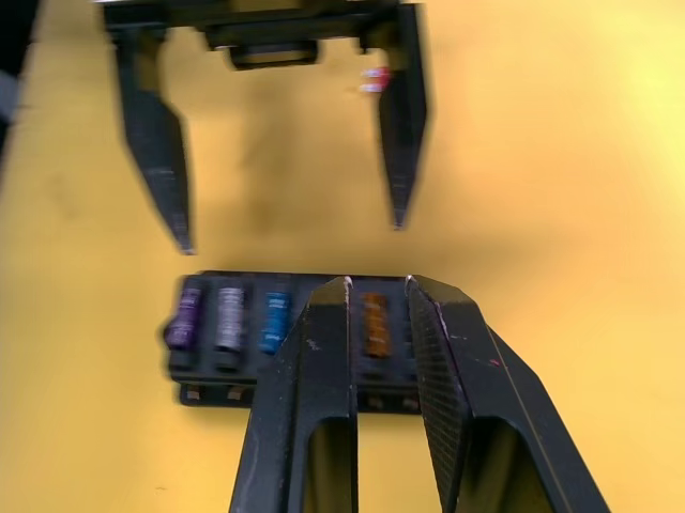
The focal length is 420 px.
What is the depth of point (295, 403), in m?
0.06
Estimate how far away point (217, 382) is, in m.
0.14
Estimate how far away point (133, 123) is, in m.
0.14
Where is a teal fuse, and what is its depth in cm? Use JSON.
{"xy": [274, 333], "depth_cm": 14.6}
